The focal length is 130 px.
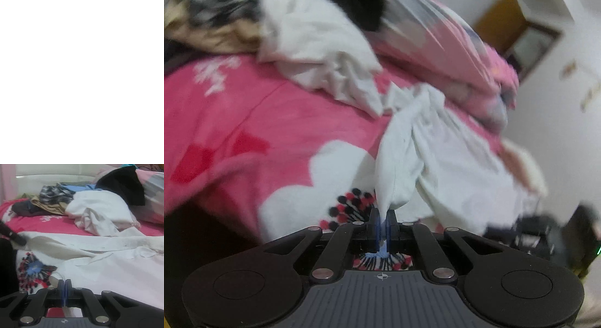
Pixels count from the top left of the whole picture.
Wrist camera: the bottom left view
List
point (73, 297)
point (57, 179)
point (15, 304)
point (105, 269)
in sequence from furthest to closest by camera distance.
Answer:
point (57, 179), point (105, 269), point (73, 297), point (15, 304)

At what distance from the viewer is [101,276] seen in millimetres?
241

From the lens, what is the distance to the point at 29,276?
0.252m

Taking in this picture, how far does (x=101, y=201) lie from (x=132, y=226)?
0.157m

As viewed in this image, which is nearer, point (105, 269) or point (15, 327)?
point (15, 327)

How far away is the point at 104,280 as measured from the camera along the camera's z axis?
0.233 m

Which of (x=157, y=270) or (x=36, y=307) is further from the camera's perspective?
(x=157, y=270)

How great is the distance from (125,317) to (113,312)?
0.013 m

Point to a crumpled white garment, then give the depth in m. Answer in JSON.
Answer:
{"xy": [100, 214], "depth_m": 0.425}

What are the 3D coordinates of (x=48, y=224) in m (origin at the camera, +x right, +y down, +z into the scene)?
(-0.128, -0.086, 0.485)

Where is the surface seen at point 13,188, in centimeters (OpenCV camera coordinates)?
(-56.7, -50.7, 90.5)

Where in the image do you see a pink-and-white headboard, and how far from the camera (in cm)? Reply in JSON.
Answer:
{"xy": [48, 167], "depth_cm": 100.8}

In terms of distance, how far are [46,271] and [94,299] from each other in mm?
187

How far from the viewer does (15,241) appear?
0.258 m

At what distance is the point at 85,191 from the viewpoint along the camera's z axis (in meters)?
0.606

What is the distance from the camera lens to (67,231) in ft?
1.413

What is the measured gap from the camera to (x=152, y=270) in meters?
0.271

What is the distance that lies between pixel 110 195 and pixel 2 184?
0.961 m

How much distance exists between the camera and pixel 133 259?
1.000ft
